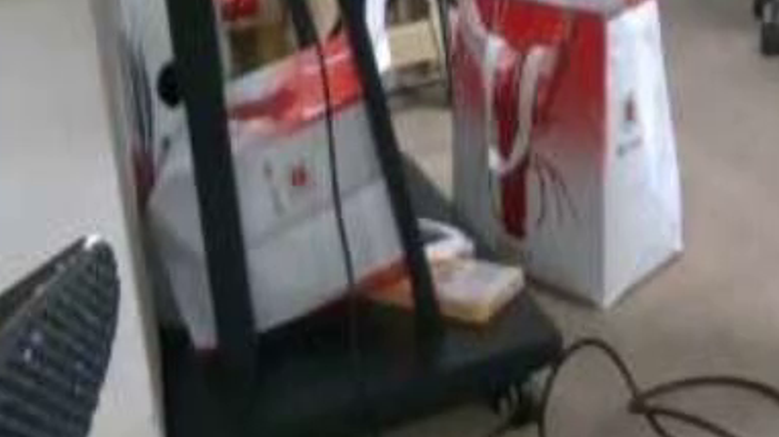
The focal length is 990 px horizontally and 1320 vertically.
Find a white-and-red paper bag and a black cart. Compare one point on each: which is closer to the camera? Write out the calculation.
White-and-red paper bag: at (563, 125), depth: about 126.7 cm
Black cart: at (219, 219), depth: about 99.1 cm
Comparison: 99.1 < 126.7
Closer: black cart
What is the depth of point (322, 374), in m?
1.041
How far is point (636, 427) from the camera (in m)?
1.036
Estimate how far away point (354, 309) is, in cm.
114.0
